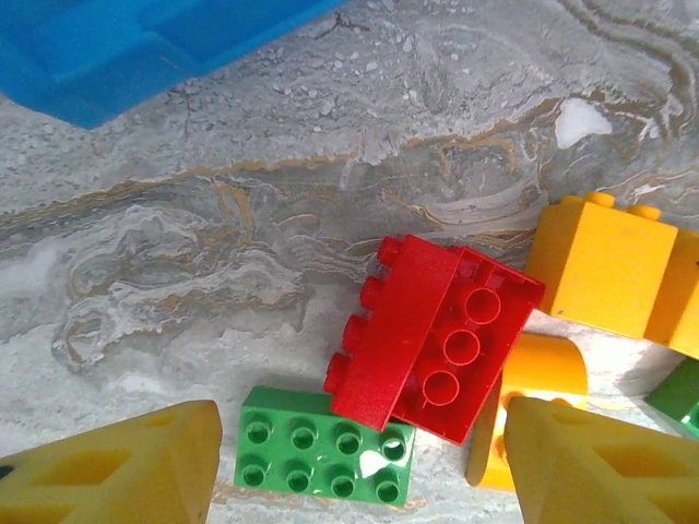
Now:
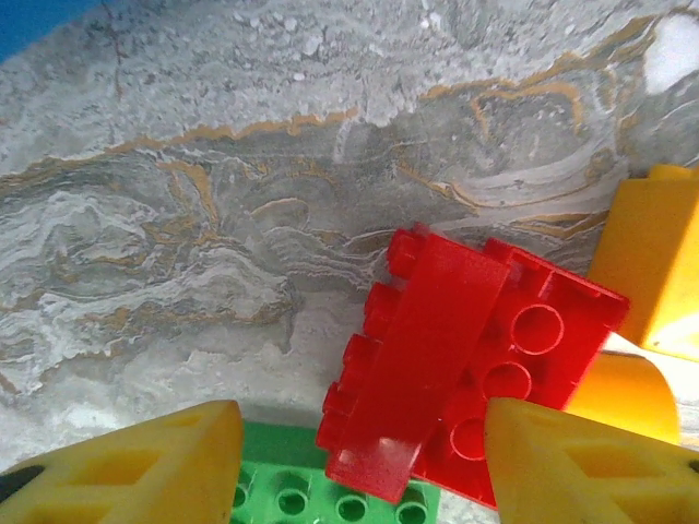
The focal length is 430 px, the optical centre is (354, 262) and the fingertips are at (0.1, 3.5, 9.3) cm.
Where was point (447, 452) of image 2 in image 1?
[419, 399]
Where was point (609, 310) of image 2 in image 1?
[532, 292]
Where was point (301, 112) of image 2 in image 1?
[318, 154]
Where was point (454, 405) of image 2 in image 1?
[424, 363]
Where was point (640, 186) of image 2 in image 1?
[554, 209]
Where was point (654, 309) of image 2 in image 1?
[558, 288]
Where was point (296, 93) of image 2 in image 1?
[314, 140]
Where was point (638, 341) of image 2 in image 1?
[549, 311]
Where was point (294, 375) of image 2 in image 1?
[304, 350]
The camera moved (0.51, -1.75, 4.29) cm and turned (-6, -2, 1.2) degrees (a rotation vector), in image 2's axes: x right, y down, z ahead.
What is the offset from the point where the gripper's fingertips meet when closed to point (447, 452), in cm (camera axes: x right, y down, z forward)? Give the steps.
Match in image 1: (419, 399)
Lens distortion: small
Corrected for the turn = (419, 399) rotated by (6, 2, -1.2) degrees = (435, 350)
Disparity in y = 350 - 452 = -102 px
Pixels from centre = 350 - 262 = 88 px
Depth = (focal length * move down - pixels from centre * move ahead) / disparity = (430 * (-1.75) - 88 * 4.29) / (-102) = (-752.5 - 377.52) / (-102) = -1130.02 / (-102) = 11.1 cm
Right of the camera = (x - centre x) * depth / focal length = (447 - 354) * 11.1 / 430 = 2.4 cm
Down from the camera = (y - centre y) * depth / focal length = (452 - 262) * 11.1 / 430 = 4.9 cm
From the fingertips = (right, down, depth) - fingertips = (2.4, 4.9, 11.1) - (0.1, 3.5, 9.3) = (2.3, 1.4, 1.8) cm
Between the fingers? no
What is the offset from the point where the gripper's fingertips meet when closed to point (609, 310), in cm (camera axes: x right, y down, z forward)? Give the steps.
Match in image 1: (532, 292)
Lens distortion: small
Corrected for the turn = (532, 292) rotated by (6, 2, -1.2) degrees = (550, 243)
Disparity in y = 243 - 310 = -67 px
Pixels from centre = 243 - 262 = -19 px
Depth = (focal length * move down - pixels from centre * move ahead) / disparity = (430 * (-1.75) - (-19) * 4.29) / (-67) = (-752.5 - (-81.51)) / (-67) = -670.99 / (-67) = 10.0 cm
Right of the camera = (x - centre x) * depth / focal length = (609 - 354) * 10.0 / 430 = 5.9 cm
Down from the camera = (y - centre y) * depth / focal length = (310 - 262) * 10.0 / 430 = 1.1 cm
From the fingertips = (right, down, depth) - fingertips = (5.9, 1.1, 10.0) - (0.1, 3.5, 9.3) = (5.8, -2.4, 0.7) cm
Between the fingers? no
